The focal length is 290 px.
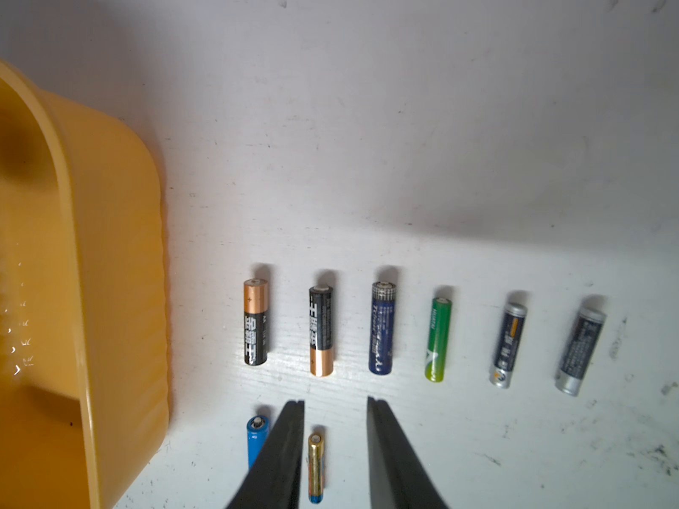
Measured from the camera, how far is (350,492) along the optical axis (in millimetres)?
189

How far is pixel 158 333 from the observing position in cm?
17.7

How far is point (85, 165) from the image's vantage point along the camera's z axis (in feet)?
0.38

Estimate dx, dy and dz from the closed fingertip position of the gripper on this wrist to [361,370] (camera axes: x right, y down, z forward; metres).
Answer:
(0.015, 0.015, 0.078)

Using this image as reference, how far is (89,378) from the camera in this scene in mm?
125

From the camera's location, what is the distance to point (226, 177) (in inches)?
6.54

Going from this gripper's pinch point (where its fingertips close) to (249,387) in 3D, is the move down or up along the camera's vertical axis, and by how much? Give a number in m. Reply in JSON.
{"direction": "down", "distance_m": 0.032}

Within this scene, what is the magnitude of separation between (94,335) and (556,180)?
226 mm

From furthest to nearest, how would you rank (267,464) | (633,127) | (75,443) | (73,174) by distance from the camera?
(75,443)
(633,127)
(73,174)
(267,464)

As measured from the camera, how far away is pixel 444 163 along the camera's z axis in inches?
5.79

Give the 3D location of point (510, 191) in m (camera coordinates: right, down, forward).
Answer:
(0.085, -0.029, 0.145)

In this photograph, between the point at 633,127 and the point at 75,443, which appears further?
the point at 75,443

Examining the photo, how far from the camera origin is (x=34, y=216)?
19.1cm

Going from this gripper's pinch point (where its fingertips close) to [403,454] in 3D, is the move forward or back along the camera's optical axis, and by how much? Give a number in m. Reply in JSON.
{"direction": "back", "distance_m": 0.026}

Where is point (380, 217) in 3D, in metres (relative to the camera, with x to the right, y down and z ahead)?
(0.022, -0.019, 0.156)

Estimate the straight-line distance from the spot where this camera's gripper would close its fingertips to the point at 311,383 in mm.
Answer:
90

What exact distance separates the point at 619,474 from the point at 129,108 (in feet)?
1.11

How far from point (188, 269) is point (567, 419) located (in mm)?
233

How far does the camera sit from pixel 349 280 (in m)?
0.17

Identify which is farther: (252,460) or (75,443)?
(75,443)

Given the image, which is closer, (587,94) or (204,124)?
(587,94)

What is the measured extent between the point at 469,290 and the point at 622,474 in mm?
124

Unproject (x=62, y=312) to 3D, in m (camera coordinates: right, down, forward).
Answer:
(-0.202, 0.040, 0.201)

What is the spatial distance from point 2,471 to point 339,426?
22.9cm

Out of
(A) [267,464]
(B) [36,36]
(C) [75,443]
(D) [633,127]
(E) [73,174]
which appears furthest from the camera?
(C) [75,443]

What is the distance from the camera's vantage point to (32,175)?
0.608 ft
